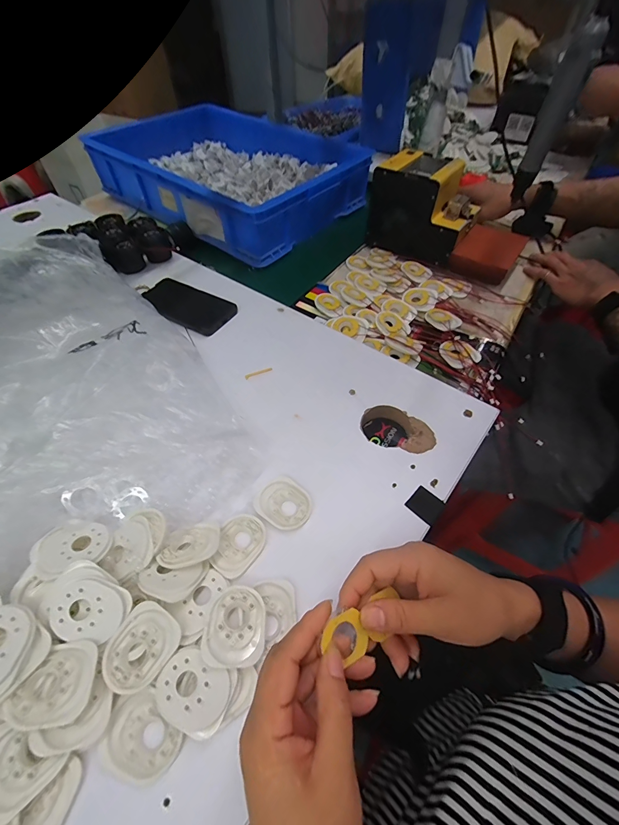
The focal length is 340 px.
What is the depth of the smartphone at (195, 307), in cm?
56.2
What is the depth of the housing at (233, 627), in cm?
28.5
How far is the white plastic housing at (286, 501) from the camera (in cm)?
35.7
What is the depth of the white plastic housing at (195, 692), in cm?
26.1
